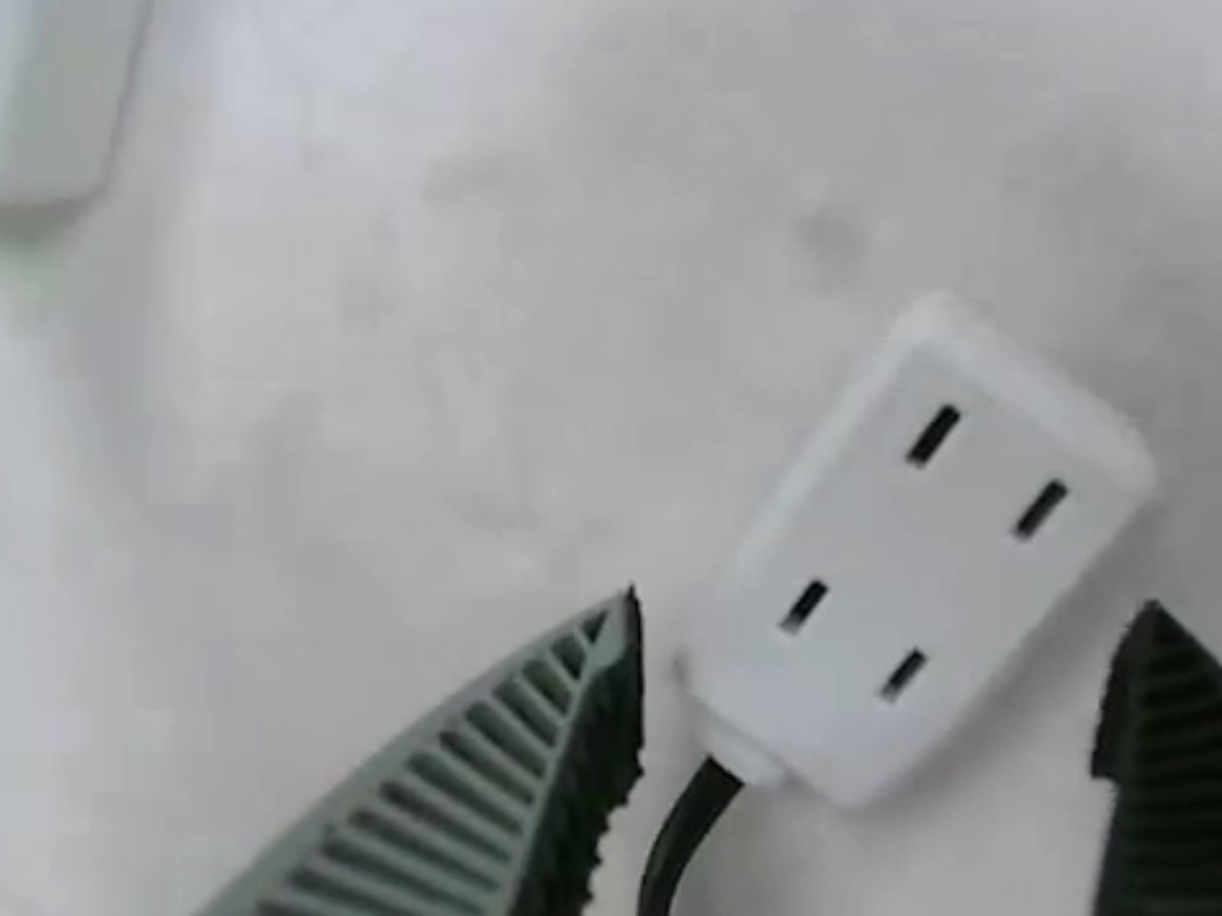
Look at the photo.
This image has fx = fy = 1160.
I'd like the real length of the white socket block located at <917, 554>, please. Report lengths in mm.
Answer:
63 millimeters
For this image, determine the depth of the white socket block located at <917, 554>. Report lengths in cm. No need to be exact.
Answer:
13 centimeters
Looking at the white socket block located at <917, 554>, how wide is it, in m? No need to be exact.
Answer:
0.03 meters
